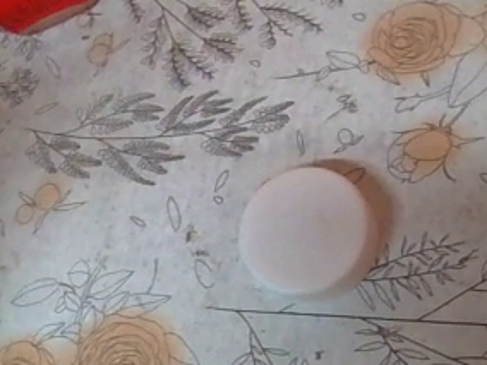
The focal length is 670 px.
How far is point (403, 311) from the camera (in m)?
0.185
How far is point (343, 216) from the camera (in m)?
0.189
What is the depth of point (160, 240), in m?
0.224
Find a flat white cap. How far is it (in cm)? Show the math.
Pixel: (306, 230)
Edge pixels: (239, 232), (376, 232)
Size in pixels = 376 − 239 = 137 px
Physical size ≈ 4.0 cm
Depth = focal length × physical size ÷ size in pixels = 670 × 4.0 ÷ 137 = 19.6 cm
